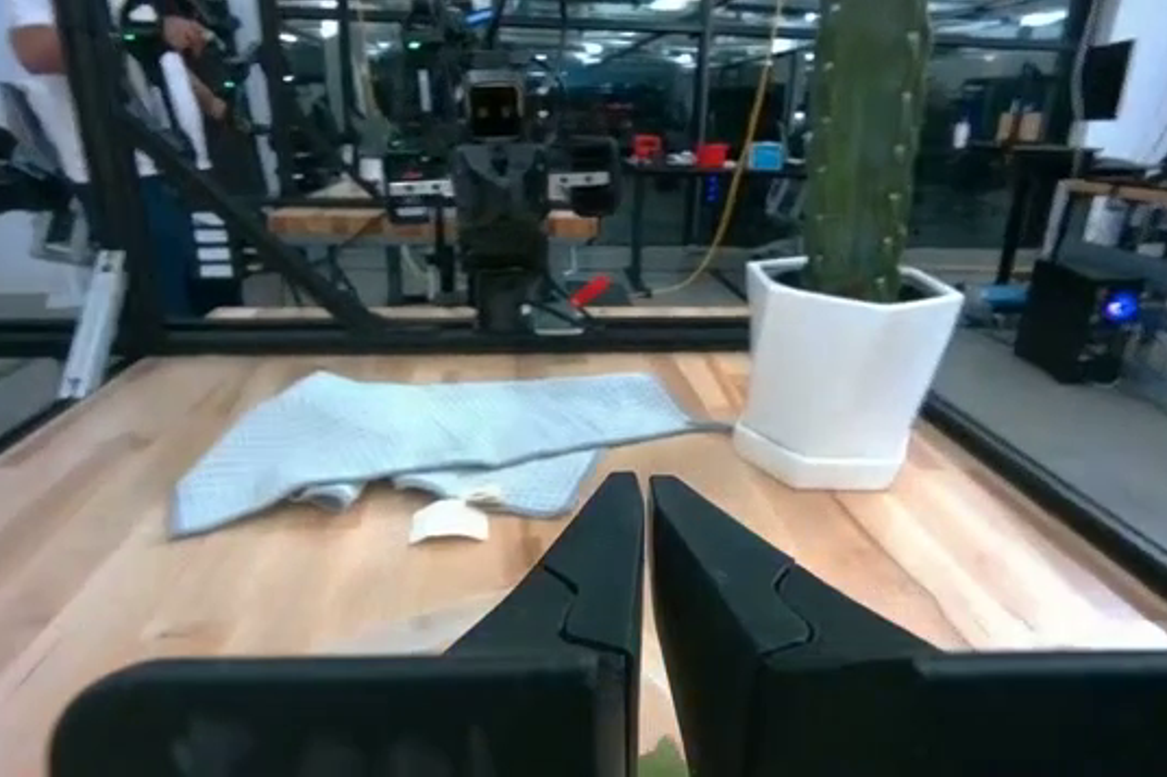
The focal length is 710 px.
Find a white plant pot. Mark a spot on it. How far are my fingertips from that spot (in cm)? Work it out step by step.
Where the fingertips would meet: pixel (662, 504), depth ≈ 10.9 cm
White plant pot: pixel (845, 353), depth ≈ 45.4 cm
Ahead = object depth − fingertip depth = 45.4 − 10.9 = 34.5 cm
Right of the fingertips ≈ 15.1 cm
Down from the fingertips ≈ -3.7 cm
Total distance = √(ahead² + right² + down²) = √(34.5² + 15.1² + (-3.7)²) = 37.8 cm
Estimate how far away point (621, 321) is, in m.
0.807
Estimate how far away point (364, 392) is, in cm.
58.1
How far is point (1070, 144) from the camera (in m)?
3.865
